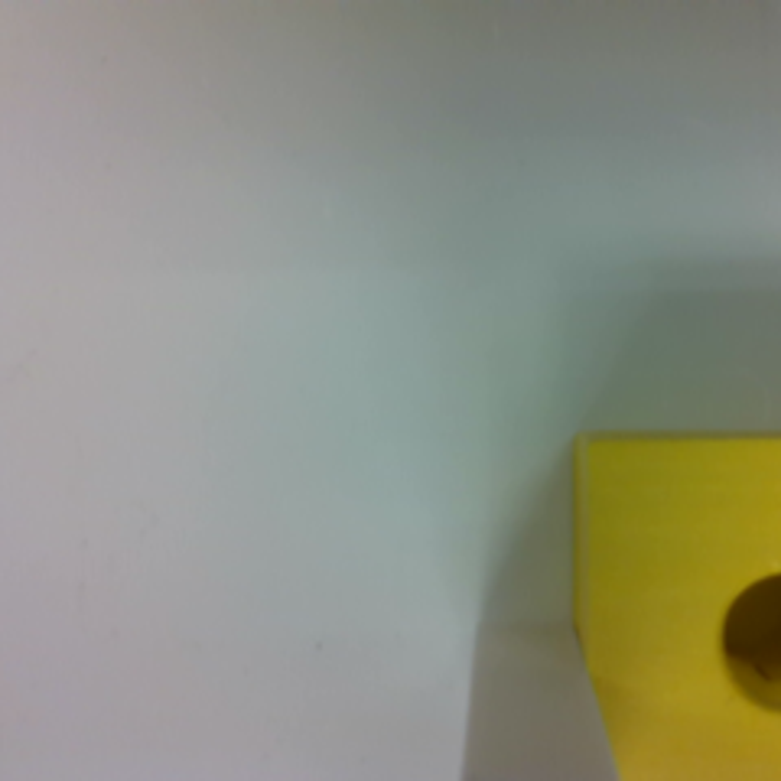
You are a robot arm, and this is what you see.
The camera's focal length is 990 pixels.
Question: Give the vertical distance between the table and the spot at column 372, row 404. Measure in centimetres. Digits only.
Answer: 0.0

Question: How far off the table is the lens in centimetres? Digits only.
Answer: 15.3

